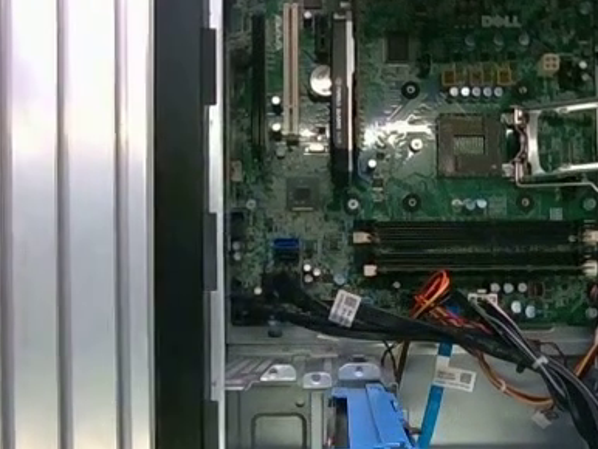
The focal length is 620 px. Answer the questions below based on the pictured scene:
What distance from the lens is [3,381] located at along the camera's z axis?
422 mm

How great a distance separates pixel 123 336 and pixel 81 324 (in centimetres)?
2.9

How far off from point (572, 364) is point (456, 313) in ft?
0.330

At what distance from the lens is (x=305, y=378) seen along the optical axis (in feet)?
0.841

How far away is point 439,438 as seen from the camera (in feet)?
1.318

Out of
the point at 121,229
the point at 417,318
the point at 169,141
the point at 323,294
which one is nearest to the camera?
the point at 169,141

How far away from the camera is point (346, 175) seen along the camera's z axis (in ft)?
1.144

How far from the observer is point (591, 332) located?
15.41 inches

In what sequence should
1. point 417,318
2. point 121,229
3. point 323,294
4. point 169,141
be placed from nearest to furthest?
point 169,141
point 417,318
point 323,294
point 121,229

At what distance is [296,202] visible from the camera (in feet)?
1.339

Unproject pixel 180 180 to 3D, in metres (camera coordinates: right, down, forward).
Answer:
(-0.047, -0.017, 0.251)

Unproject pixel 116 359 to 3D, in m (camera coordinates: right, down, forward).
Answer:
(-0.124, 0.093, 0.419)

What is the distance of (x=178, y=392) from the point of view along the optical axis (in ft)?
0.791

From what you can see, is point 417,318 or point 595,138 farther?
point 595,138

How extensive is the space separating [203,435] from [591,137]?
318 millimetres

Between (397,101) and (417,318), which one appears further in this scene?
(397,101)

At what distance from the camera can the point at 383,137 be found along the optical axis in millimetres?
412

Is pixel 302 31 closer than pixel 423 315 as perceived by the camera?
No

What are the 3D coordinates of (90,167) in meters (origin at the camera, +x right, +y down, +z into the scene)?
(-0.142, -0.038, 0.436)

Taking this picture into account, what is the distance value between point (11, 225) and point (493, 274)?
12.84 inches

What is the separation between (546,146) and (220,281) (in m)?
0.260

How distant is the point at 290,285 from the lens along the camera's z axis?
1.142 feet

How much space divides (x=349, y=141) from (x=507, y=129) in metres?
0.130
